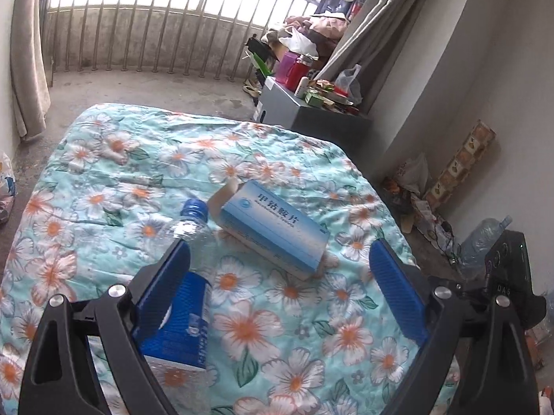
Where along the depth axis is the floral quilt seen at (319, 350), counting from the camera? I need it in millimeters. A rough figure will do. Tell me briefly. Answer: It's roughly 198 mm from the lens.
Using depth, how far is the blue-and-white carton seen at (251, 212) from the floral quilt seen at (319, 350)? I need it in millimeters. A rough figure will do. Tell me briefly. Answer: 171 mm or so.
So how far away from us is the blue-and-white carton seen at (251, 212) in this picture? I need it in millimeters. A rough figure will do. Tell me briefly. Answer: That's 272 mm.
